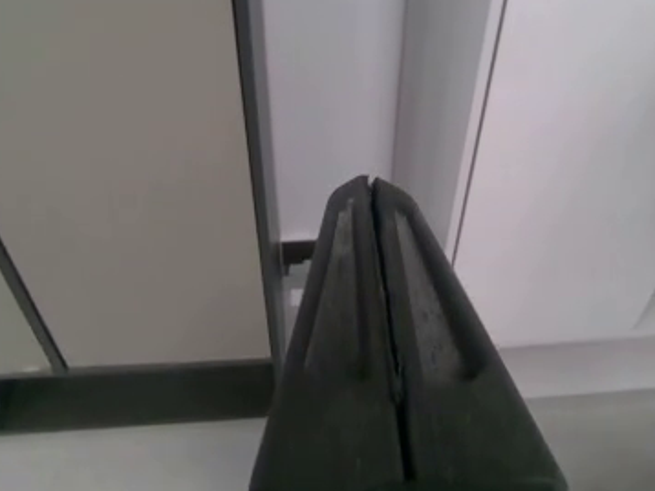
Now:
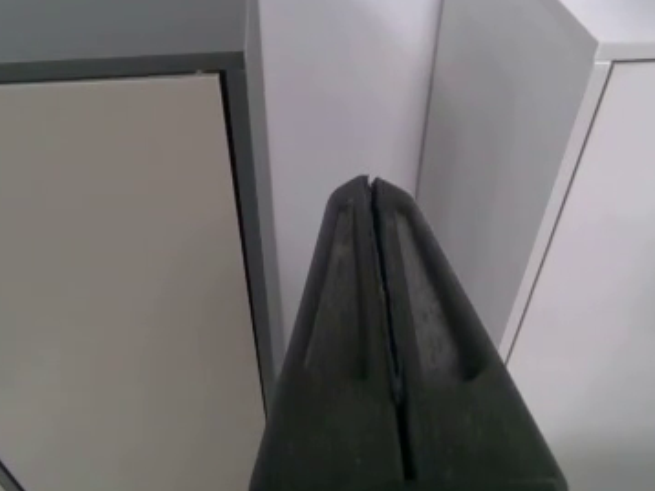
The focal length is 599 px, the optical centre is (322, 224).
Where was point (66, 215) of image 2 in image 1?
out of view
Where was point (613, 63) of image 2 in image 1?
out of view
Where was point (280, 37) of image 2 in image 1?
out of view
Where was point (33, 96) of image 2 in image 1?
out of view
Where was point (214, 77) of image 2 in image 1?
out of view
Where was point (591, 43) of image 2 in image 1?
out of view
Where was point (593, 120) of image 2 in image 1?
out of view
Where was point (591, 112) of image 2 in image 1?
out of view
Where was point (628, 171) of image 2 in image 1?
out of view
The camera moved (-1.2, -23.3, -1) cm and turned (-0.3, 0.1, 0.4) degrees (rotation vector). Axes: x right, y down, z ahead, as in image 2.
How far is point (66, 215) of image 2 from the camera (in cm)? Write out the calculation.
Same point in image 1: out of view, so can't triangulate
Estimated depth ≈ 35.5 cm
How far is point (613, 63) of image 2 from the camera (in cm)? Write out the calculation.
Same point in image 1: out of view, so can't triangulate
Estimated depth ≈ 31.9 cm
